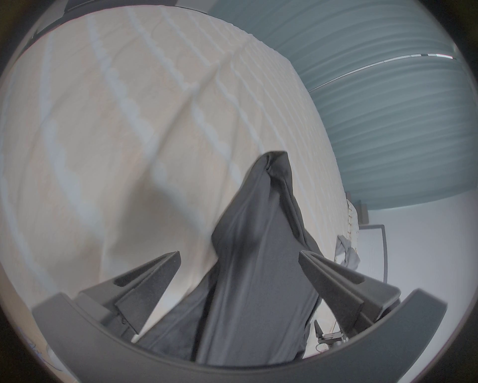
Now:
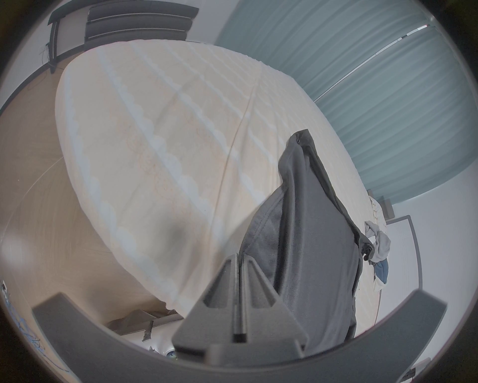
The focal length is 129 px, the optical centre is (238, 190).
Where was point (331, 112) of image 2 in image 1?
[326, 106]
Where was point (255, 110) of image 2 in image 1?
[194, 115]
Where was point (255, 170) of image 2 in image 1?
hidden
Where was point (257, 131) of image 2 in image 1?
[181, 168]
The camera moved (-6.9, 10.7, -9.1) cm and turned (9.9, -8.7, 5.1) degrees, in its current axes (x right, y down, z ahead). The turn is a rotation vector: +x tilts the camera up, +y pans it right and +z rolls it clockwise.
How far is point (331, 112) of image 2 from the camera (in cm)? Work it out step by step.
In image 1: (326, 106)
Lens distortion: too large to triangulate
Estimated depth ≈ 106.9 cm
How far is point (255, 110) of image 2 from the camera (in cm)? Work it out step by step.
In image 1: (194, 115)
Lens distortion: too large to triangulate
Estimated depth ≈ 23.8 cm
